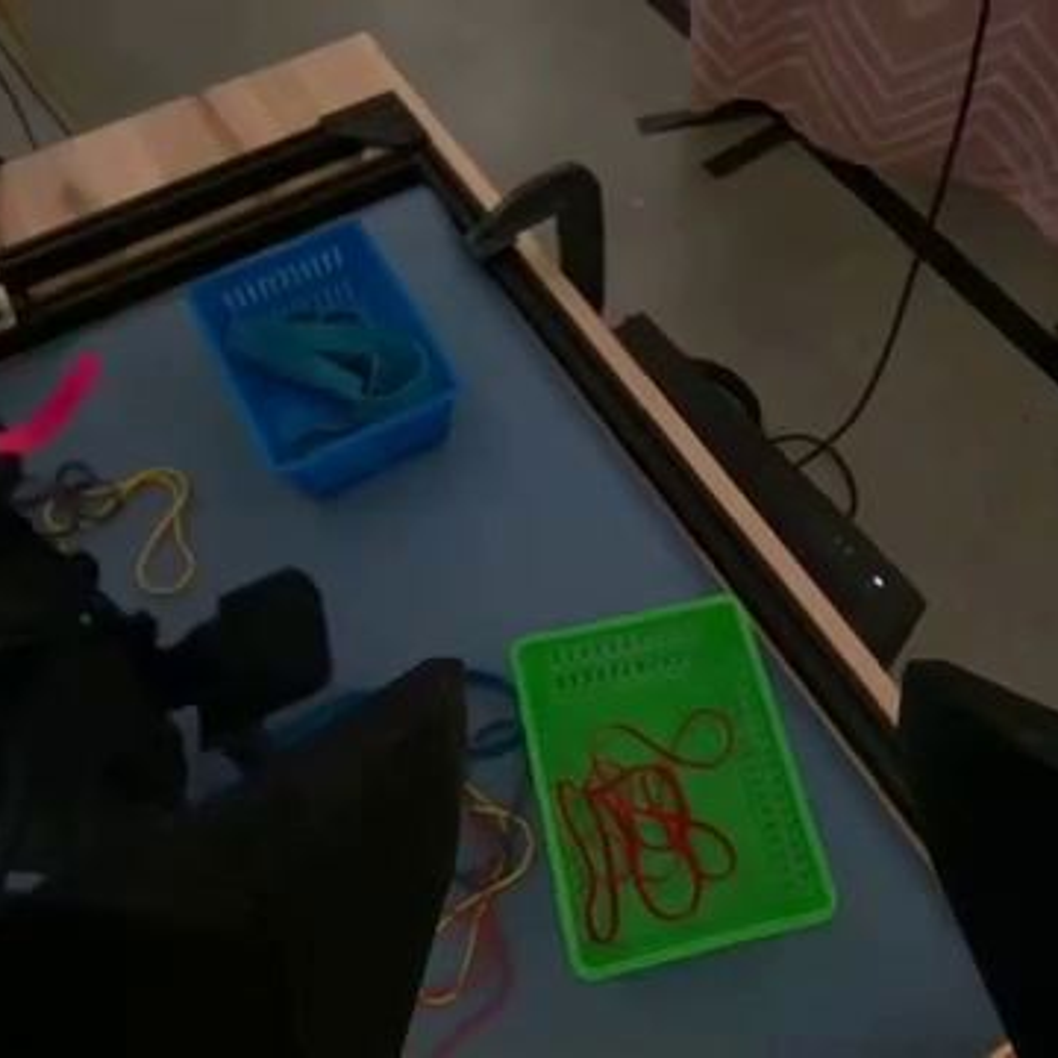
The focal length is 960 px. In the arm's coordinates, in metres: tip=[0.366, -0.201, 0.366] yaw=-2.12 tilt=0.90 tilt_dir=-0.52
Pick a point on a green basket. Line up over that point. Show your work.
Green basket: at (665, 662)
Where the gripper would land: (654, 995)
Gap right in the image ≈ 0.008 m
Gap up in the image ≈ 0.153 m
Image right, in the arm's axes = (cos(yaw), sin(yaw)) = (cos(-2.12), sin(-2.12)) = (-0.522, -0.853)
Image up, in the arm's axes = (-sin(yaw), cos(yaw)) = (0.853, -0.522)
Move = gap right × image right + gap up × image up = 0.008 × (-0.522, -0.853) + 0.153 × (0.853, -0.522) = (0.126, -0.087) m
Goal = tip + move = (0.366, -0.201) + (0.126, -0.087) = (0.492, -0.288) m
Distance to move = √(0.126² + (-0.087)²) = 0.153 m
Lined up before the move (within 0.02 m)? 0.153 ≥ 0.02, so no
